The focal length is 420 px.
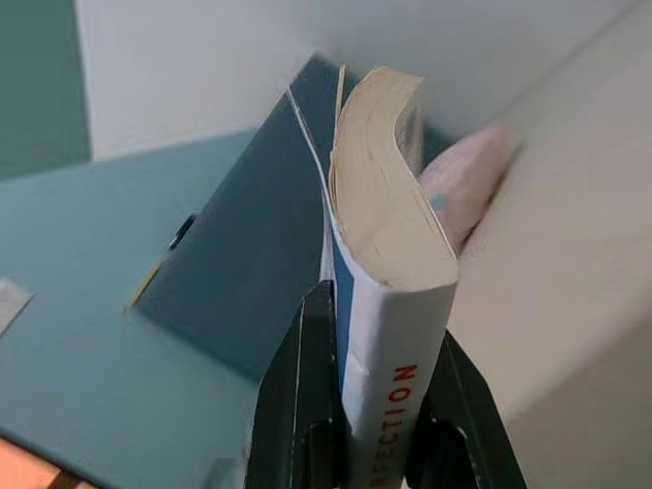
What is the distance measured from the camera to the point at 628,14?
79.9 cm

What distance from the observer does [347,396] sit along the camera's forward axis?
0.064 m

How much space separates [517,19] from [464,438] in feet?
3.191

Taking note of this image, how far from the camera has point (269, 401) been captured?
6.6 cm

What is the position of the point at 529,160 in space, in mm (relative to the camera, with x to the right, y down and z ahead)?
(386, -159, 785)

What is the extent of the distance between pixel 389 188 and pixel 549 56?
38.44 inches

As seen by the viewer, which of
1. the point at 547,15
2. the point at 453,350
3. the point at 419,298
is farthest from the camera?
the point at 547,15

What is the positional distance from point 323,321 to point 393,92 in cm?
5.8

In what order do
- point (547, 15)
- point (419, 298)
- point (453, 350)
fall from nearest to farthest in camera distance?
point (419, 298) < point (453, 350) < point (547, 15)

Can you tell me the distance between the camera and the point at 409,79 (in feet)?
0.346

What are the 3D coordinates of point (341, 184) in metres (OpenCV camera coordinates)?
(0.003, -0.010, 0.072)

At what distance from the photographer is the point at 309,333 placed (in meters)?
0.077

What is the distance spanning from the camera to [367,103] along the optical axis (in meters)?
0.096

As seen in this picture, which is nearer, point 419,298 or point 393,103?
point 419,298

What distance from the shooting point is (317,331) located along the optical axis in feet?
0.253

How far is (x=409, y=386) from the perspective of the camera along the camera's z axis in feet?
0.204

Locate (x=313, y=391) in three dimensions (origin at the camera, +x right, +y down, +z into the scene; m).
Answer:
(-0.002, 0.023, 0.067)

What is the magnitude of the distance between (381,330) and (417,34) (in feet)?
3.117

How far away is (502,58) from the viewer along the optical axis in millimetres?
867

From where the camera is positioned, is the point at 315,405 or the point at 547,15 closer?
the point at 315,405

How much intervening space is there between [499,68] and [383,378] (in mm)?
978

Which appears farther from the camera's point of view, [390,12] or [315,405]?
[390,12]
